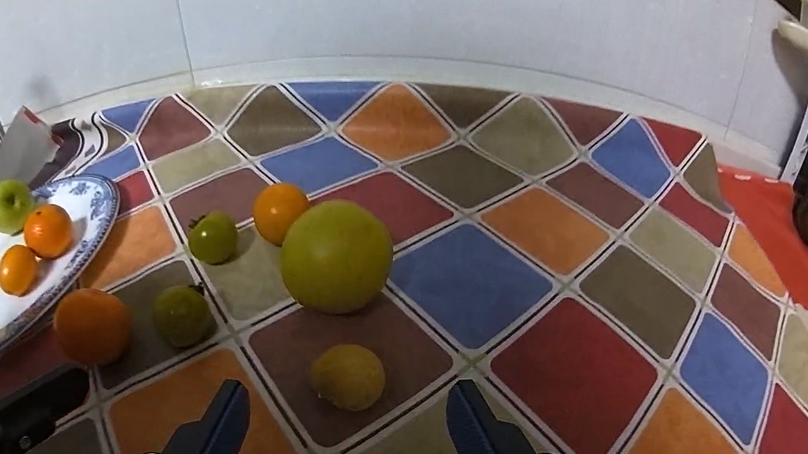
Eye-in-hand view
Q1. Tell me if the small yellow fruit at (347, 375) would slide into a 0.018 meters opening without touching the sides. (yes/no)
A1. No

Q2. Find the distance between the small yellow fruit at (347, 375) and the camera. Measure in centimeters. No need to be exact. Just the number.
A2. 14

